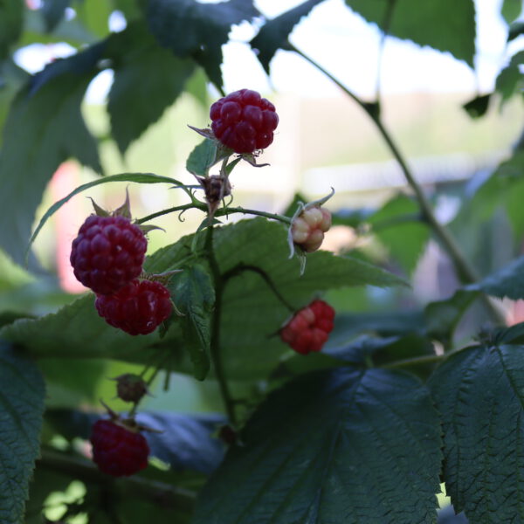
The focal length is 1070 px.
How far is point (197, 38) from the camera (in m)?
0.328
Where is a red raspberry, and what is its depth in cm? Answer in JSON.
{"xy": [107, 253], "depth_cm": 24.4}
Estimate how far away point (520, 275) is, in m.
0.318
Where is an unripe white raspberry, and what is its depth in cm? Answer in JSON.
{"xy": [310, 228], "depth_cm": 25.8}
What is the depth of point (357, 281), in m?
0.309
